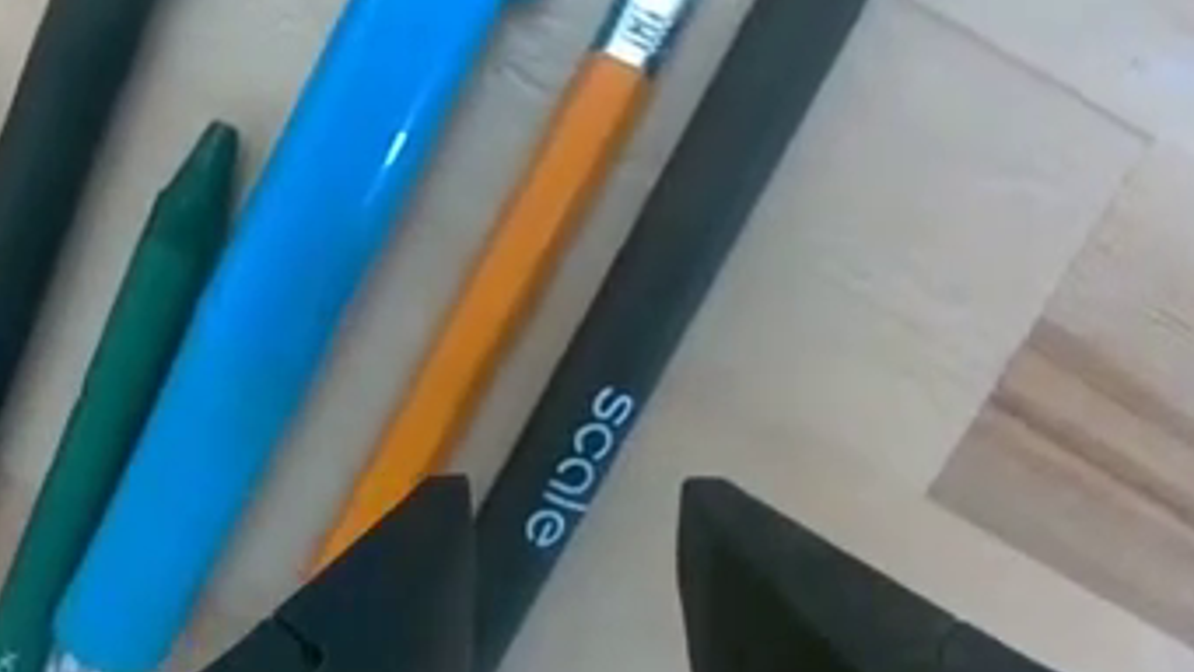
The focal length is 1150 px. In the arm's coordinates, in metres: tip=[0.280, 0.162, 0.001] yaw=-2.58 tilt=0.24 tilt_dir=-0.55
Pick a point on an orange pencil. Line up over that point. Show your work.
Orange pencil: pixel (537, 215)
Spot straight below the gripper: (580, 493)
Offset right in the image ≈ -0.006 m
Offset up in the image ≈ 0.028 m
Image right, in the arm's axes = (cos(yaw), sin(yaw)) = (cos(-2.58), sin(-2.58)) = (-0.846, -0.533)
Image up, in the arm's axes = (-sin(yaw), cos(yaw)) = (0.533, -0.846)
Move = offset right · image right + offset up · image up = -0.006 · (-0.846, -0.533) + 0.028 · (0.533, -0.846) = (0.020, -0.020) m
Goal = tip + move = (0.280, 0.162) + (0.020, -0.020) = (0.300, 0.142) m
Length of the move = √(0.020² + (-0.020)²) = 0.028 m
Lined up to begin with (within 0.02 m)? 0.028 ≥ 0.02, so no
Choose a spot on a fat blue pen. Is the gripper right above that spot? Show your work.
Fat blue pen: pixel (362, 145)
Spot straight below the gripper: (580, 493)
Offset right in the image ≈ -0.023 m
Offset up in the image ≈ 0.035 m
Image right, in the arm's axes = (cos(yaw), sin(yaw)) = (cos(-2.58), sin(-2.58)) = (-0.846, -0.533)
Image up, in the arm's axes = (-sin(yaw), cos(yaw)) = (0.533, -0.846)
Move = offset right · image right + offset up · image up = -0.023 · (-0.846, -0.533) + 0.035 · (0.533, -0.846) = (0.038, -0.017) m
Goal = tip + move = (0.280, 0.162) + (0.038, -0.017) = (0.318, 0.145) m
Length of the move = √(0.038² + (-0.017)²) = 0.042 m
Lined up (within 0.02 m)? 0.042 ≥ 0.02, so no
